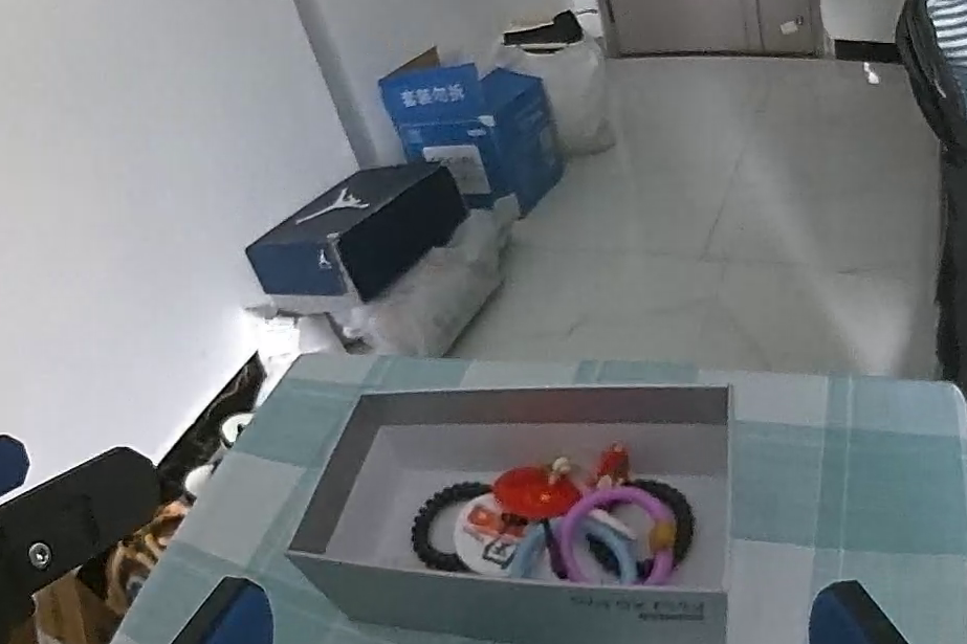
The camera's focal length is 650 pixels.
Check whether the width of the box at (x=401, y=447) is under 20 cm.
yes
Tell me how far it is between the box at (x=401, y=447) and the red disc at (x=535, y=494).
83 mm
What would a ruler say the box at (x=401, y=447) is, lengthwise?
194 mm
